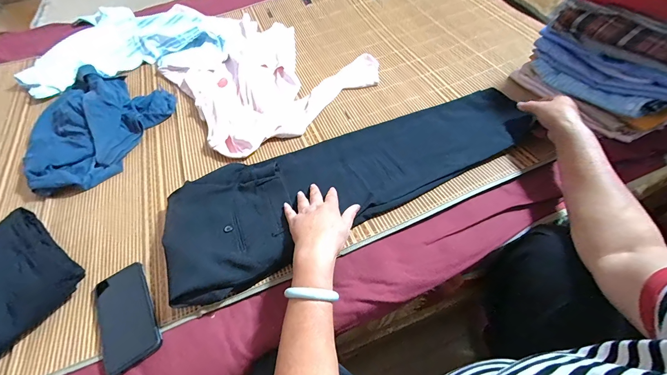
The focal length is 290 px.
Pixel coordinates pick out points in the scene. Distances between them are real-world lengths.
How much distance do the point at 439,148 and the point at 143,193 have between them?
0.617m

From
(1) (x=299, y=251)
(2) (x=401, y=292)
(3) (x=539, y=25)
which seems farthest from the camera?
(3) (x=539, y=25)

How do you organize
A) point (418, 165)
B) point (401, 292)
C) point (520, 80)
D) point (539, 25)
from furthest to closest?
point (539, 25) → point (520, 80) → point (418, 165) → point (401, 292)

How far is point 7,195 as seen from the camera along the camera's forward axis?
24.41 inches

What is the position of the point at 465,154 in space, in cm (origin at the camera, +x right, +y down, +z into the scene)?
(26.1, -6.6, 57.5)

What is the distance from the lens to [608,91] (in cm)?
53.0

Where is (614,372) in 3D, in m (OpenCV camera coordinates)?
(0.243, 0.160, 0.251)

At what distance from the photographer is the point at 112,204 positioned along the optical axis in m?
0.590

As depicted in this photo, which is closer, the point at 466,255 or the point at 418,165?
the point at 466,255

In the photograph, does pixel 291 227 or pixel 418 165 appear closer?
pixel 291 227

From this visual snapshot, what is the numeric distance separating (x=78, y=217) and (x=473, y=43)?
1.019 meters

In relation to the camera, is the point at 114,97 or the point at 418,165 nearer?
the point at 418,165

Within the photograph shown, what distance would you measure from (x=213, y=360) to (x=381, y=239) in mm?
317

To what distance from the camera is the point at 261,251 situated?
47.9 centimetres

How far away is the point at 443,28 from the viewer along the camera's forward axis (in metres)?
0.858

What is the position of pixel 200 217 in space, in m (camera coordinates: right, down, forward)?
(-0.238, 0.055, 0.520)

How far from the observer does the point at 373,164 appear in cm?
60.5

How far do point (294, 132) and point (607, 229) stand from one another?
0.558 metres

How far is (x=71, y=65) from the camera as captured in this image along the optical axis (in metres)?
0.832

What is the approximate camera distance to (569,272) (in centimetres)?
42.1

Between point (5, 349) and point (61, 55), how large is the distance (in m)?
0.782

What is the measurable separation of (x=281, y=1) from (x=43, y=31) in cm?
83.1

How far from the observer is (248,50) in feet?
2.858
